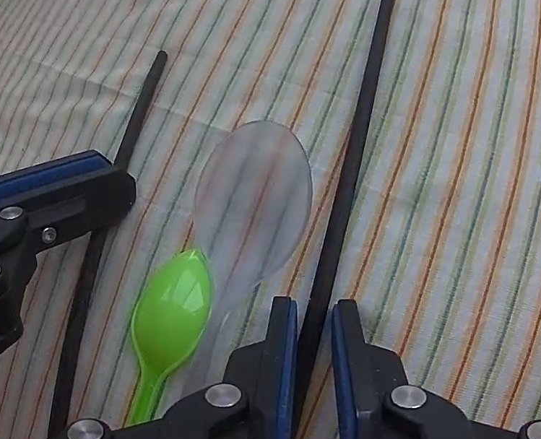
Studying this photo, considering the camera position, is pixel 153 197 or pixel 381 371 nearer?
pixel 381 371

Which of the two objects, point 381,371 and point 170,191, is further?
point 170,191

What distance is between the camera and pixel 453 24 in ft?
0.445

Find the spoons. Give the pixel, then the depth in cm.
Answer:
(171, 308), 13.3 cm

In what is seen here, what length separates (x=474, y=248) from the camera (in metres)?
0.120

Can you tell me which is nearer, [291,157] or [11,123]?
[291,157]

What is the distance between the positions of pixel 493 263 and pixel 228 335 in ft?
0.269

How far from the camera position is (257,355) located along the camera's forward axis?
0.096 metres

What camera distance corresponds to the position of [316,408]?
0.121 metres

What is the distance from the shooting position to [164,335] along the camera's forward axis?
0.133m

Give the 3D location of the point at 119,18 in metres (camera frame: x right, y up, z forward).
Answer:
(-0.068, 0.087, 0.173)

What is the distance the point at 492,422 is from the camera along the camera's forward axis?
0.108m

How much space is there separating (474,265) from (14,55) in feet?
0.737

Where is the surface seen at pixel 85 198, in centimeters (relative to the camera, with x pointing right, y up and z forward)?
(-5.8, 0.6, 13.1)

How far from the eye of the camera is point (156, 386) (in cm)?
13.3

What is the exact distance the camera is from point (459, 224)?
12.2 cm

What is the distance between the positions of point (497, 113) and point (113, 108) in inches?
5.49

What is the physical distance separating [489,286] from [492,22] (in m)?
0.093
